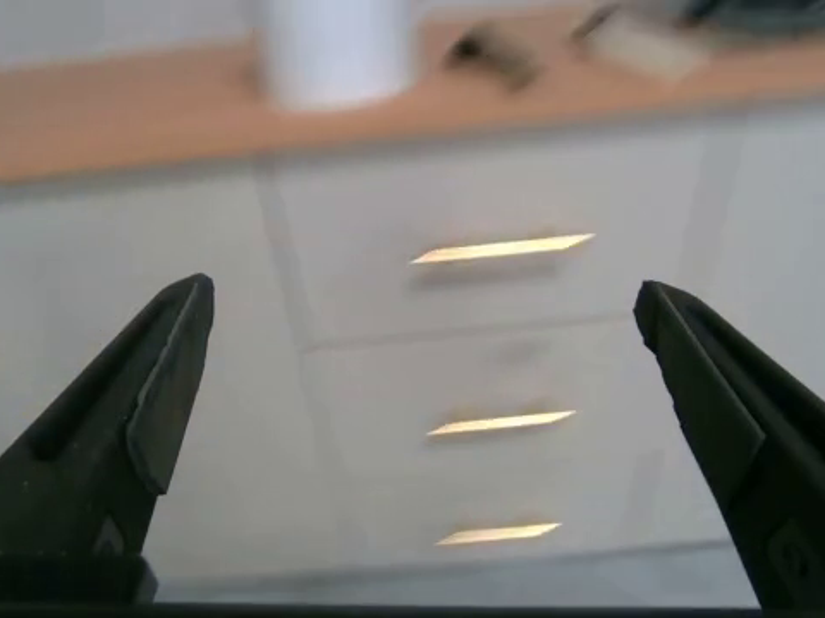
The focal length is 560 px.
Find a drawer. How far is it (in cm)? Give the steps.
Location: (415, 199)
Endpoints: (296, 251), (688, 212)
Span in the image = √((688 - 296)² + (251 - 212)²) = 394 px
Real span ≈ 36.7 cm
Distance = focal length · real span / span in the image = 560 · 36.7 / 394 = 52.2 cm
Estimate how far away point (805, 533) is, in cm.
7.5
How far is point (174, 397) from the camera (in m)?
0.100
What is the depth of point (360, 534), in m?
0.784
